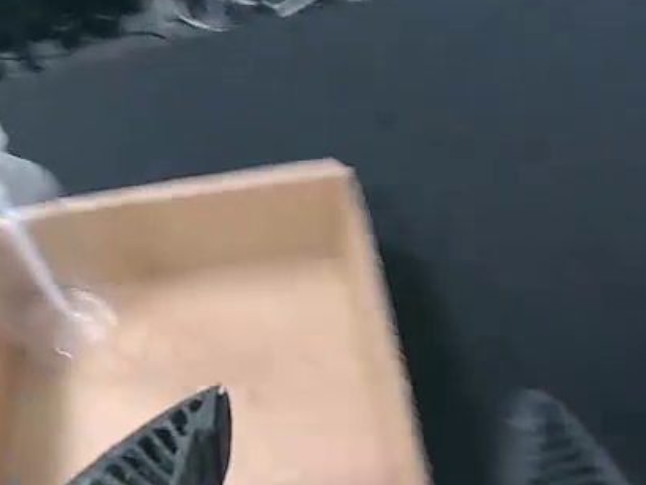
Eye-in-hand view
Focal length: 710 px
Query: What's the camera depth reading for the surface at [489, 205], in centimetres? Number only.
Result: 31
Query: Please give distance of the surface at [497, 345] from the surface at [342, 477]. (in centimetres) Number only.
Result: 8
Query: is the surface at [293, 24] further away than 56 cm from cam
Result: no
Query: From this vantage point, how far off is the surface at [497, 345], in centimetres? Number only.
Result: 28
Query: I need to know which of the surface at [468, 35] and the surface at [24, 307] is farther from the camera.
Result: surface at [468, 35]
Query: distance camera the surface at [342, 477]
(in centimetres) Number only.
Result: 25
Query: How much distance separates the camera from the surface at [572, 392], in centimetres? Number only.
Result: 26
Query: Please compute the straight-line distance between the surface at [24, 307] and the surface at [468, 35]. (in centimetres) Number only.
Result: 25
